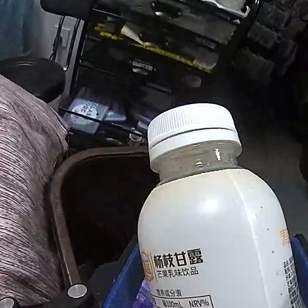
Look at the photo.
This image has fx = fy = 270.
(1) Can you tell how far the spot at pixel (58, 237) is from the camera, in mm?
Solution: Roughly 237 mm.
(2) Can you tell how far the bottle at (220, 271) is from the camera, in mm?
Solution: Roughly 77 mm.
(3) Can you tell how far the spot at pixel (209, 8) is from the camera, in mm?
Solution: Roughly 497 mm.
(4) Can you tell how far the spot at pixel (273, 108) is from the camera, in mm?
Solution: Roughly 2370 mm.
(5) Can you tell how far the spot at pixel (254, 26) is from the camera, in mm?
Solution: Roughly 2310 mm.
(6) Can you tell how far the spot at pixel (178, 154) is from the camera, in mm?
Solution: Roughly 100 mm.
